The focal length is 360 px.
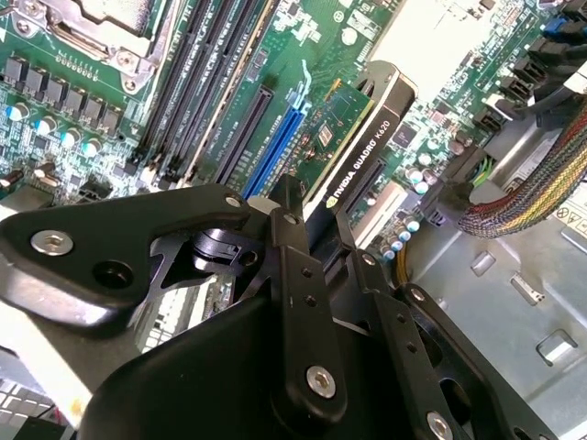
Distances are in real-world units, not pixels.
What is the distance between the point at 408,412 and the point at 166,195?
0.074 meters

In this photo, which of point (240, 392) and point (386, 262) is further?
point (386, 262)

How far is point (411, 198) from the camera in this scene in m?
0.239

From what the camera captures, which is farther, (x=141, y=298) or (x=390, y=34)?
(x=390, y=34)

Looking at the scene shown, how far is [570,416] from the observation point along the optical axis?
13.7 cm

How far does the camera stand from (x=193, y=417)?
0.055 m

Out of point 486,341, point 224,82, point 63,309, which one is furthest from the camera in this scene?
point 224,82

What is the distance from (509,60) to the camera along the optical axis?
0.674 ft

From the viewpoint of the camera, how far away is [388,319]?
93mm

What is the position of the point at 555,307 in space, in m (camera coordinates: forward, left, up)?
(0.157, -0.115, -0.039)

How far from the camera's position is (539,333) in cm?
15.8

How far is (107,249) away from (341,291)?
7.4 centimetres

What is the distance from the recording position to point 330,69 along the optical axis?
0.203 m

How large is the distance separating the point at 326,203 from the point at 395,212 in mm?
112

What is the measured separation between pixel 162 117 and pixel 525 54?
0.692 feet

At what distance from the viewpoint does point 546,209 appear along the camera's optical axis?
15.8 centimetres

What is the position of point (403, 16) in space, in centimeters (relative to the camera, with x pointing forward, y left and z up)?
(18.9, -5.8, 10.7)
